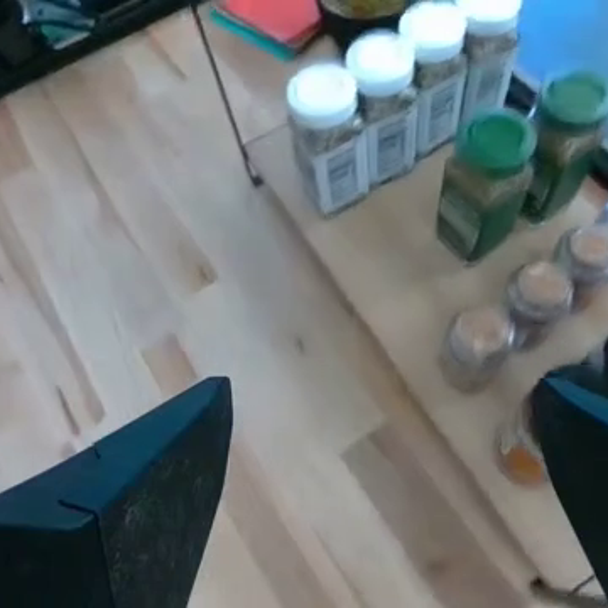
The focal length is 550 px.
[request] Assuming the lens faces north, is the spice jar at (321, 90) west or east of the green lid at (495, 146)? Format: JSON
[reply] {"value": "west"}
[request] In a frame centered on the spice jar with image x pointing right, is the x coordinate of the green lid negative or positive? Format: JSON
[reply] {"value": "positive"}
